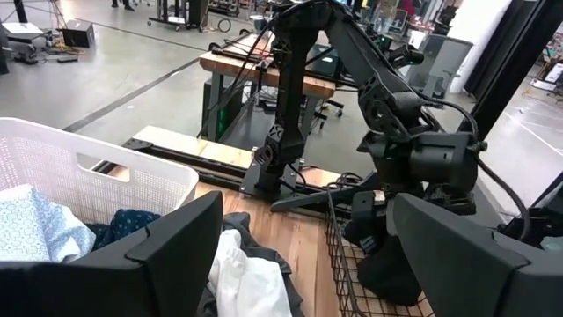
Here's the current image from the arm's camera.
how should u move the fingers to reach the dark cloth seen at (386, 273) (side, height, depth)
In centimetres, please.
=> right 16.6 cm, down 29.1 cm and forward 29.5 cm
